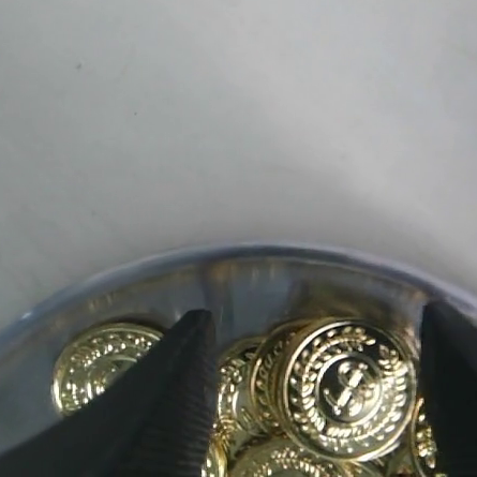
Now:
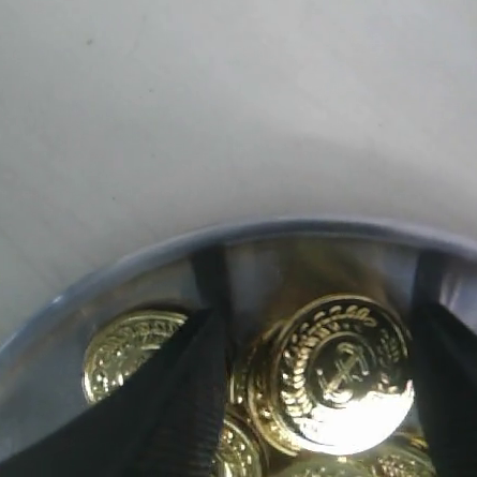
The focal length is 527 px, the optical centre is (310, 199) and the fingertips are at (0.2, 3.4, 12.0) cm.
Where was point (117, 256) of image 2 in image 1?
[96, 270]
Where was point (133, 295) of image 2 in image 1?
[108, 306]
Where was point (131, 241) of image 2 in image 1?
[109, 256]
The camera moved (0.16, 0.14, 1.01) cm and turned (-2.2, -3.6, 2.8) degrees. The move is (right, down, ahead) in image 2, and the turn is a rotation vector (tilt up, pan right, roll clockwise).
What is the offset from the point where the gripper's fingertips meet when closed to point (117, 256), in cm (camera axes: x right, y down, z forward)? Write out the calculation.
Same point in image 1: (96, 270)
Lens distortion: small
Corrected for the turn = (96, 270) rotated by (2.2, 3.6, -2.8) degrees = (138, 257)
Shift in x = 138 - 117 = 21 px
Pixels from centre = 138 - 310 = -172 px
Depth = (focal length * move right - pixels from centre * move ahead) / shift = (527 * 0.16 - (-172) * 1.01) / 21 = (84.32 - (-173.72)) / 21 = 258.04 / 21 = 12.3 cm
Right of the camera = (x - centre x) * depth / focal length = (117 - 310) * 12.3 / 527 = -4.5 cm
Down from the camera = (y - centre y) * depth / focal length = (256 - 199) * 12.3 / 527 = 1.3 cm
From the fingertips = (right, down, depth) - fingertips = (-4.5, 1.3, 12.3) - (0.2, 3.4, 12.0) = (-4.7, -2.1, 0.3) cm
Between the fingers? maybe
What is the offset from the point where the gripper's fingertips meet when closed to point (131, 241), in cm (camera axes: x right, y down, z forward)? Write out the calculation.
Same point in image 1: (109, 256)
Lens distortion: small
Corrected for the turn = (109, 256) rotated by (2.2, 3.6, -2.8) degrees = (149, 243)
Shift in x = 149 - 131 = 18 px
Pixels from centre = 149 - 310 = -161 px
Depth = (focal length * move right - pixels from centre * move ahead) / shift = (527 * 0.16 - (-161) * 1.01) / 18 = (84.32 - (-162.61)) / 18 = 246.93 / 18 = 13.7 cm
Right of the camera = (x - centre x) * depth / focal length = (131 - 310) * 13.7 / 527 = -4.7 cm
Down from the camera = (y - centre y) * depth / focal length = (241 - 199) * 13.7 / 527 = 1.1 cm
From the fingertips = (right, down, depth) - fingertips = (-4.7, 1.1, 13.7) - (0.2, 3.4, 12.0) = (-4.9, -2.3, 1.7) cm
Between the fingers? no
